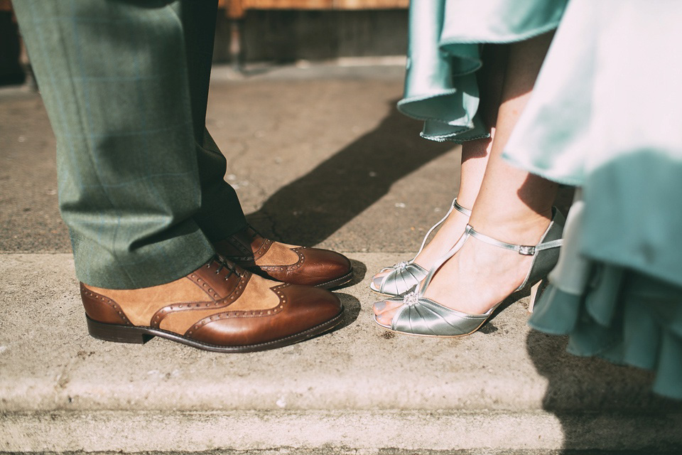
Operator: What's the distance from my viewpoint to the silver t-bar heel shoe located at (461, 321)? Answer in millimetres.
Robot: about 761 millimetres
Operator: Along whichever side is longest, how long is the brown leather brogue shoe located at (212, 310)? Answer in millimetres.
Robot: about 287 millimetres
Operator: The silver t-bar heel shoe located at (461, 321): how wide? Answer in millimetres.
Robot: about 90 millimetres
Operator: Looking at the picture, what's the actual width of the brown leather brogue shoe located at (212, 310)? Answer in millimetres.
Robot: about 103 millimetres
Operator: Give an estimate of the overall length of the silver t-bar heel shoe located at (461, 321). Answer in millimetres.
Robot: about 233 millimetres
Operator: The leather shoe sole located at (151, 332): how long? Answer in millimetres.
Robot: about 287 millimetres
